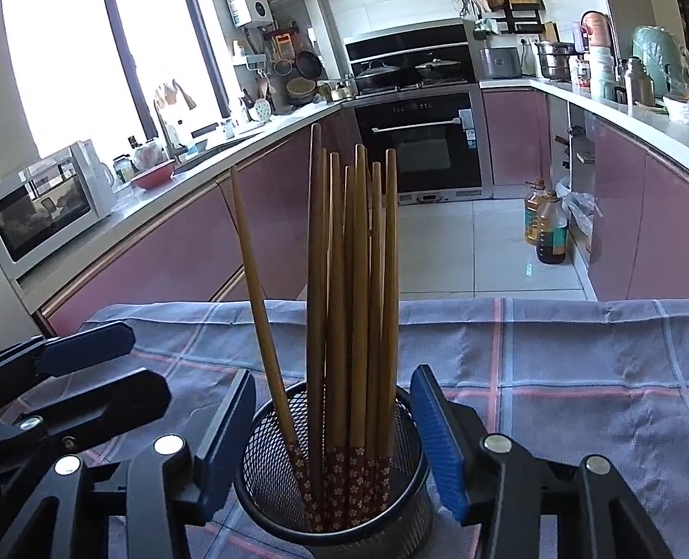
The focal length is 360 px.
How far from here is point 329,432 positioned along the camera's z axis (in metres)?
0.159

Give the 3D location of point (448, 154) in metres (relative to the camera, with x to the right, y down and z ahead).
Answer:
(0.666, -0.793, 2.121)

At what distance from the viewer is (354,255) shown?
16.1 cm

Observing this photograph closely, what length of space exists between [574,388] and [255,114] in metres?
2.335

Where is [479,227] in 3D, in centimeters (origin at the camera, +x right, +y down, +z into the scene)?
(76.8, -29.6, 193.1)

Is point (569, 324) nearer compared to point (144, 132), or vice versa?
point (569, 324)

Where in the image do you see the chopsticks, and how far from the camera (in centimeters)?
[352, 293], 16.1 centimeters

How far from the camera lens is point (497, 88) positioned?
69.39 inches

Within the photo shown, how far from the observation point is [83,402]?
83 millimetres

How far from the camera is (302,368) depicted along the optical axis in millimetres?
316

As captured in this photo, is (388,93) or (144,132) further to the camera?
(388,93)

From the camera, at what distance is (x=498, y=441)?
0.240 ft

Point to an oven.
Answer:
(423, 147)

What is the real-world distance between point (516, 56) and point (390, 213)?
233.3 centimetres

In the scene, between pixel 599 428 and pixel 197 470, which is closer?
pixel 197 470

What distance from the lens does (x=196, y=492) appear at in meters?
0.060

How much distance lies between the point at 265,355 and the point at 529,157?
2296 mm

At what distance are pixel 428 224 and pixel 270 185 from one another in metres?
1.075

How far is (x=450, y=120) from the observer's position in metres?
1.979

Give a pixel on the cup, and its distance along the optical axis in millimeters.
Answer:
(338, 521), 150 millimeters
